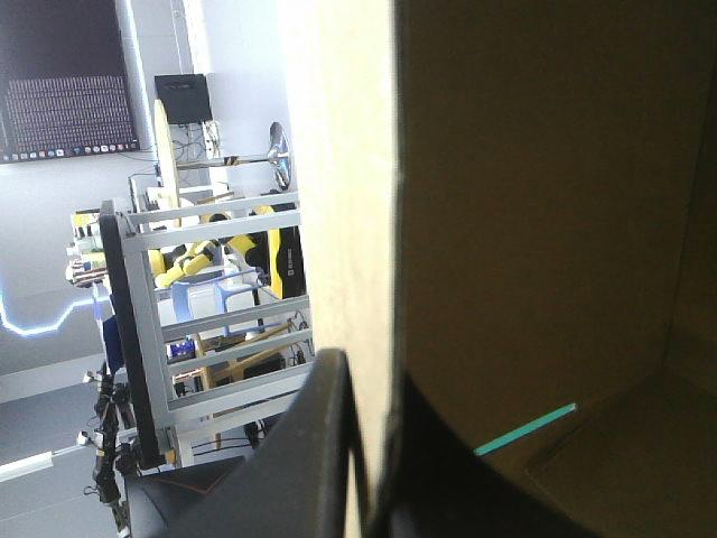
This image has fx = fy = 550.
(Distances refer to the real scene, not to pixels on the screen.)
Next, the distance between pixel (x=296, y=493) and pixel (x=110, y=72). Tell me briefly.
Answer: approx 622 centimetres
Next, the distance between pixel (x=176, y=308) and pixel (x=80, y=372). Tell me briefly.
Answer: approx 180 centimetres
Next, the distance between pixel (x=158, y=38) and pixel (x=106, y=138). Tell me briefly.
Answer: approx 112 centimetres
